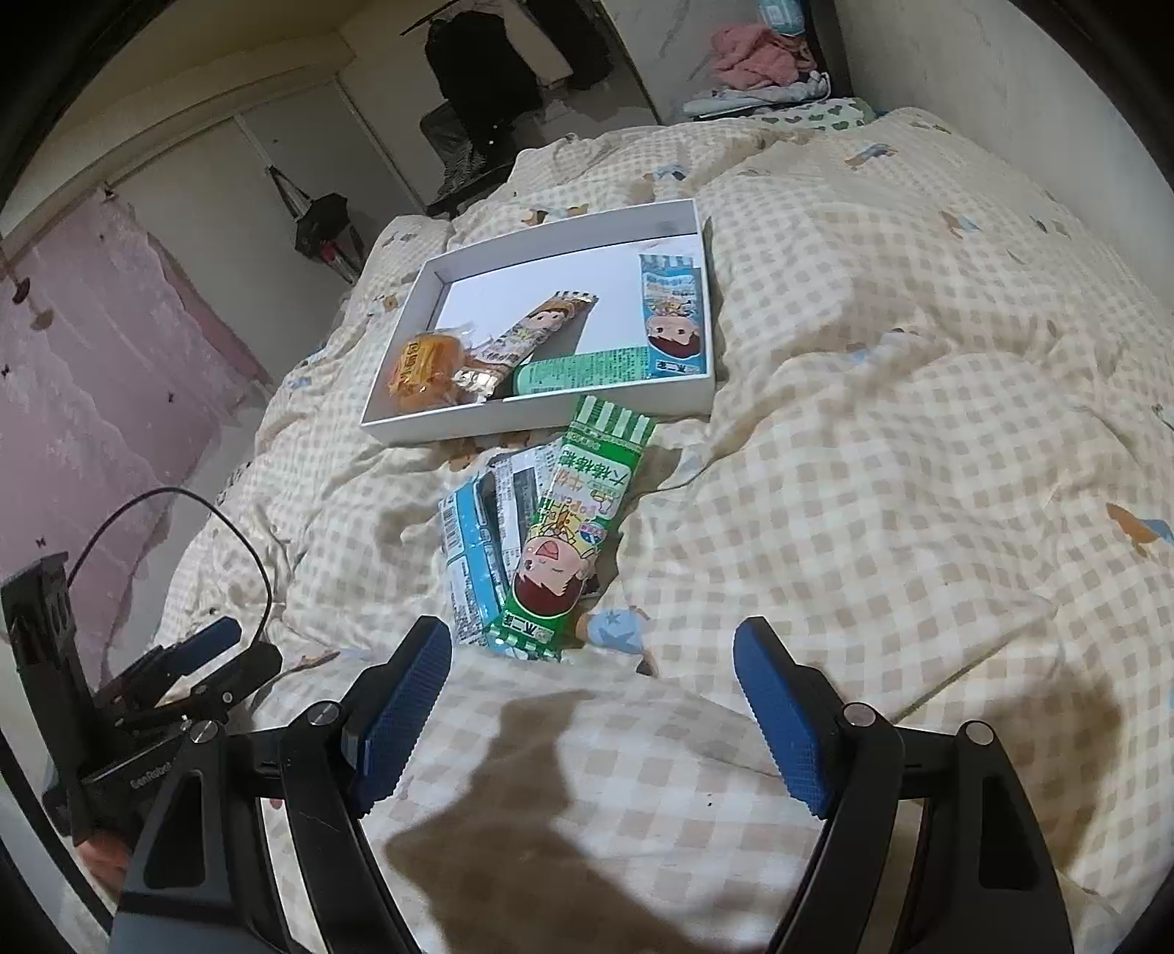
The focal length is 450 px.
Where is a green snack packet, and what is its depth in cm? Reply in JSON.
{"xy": [605, 439], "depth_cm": 22.8}
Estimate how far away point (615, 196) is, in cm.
37.0
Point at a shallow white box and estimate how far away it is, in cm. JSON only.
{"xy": [483, 286], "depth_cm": 38.3}
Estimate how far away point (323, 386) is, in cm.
49.1
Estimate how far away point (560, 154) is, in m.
0.65
